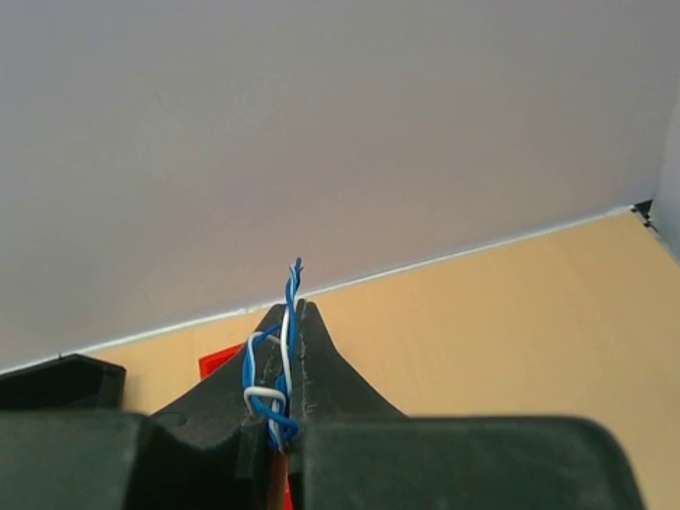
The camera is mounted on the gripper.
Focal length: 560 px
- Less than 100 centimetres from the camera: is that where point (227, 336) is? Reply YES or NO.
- YES
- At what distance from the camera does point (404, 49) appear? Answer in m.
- 0.52 metres
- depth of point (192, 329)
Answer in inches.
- 30 inches
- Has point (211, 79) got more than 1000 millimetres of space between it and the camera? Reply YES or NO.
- NO
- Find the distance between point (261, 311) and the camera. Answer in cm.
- 75 centimetres
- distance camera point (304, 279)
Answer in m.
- 0.73 metres
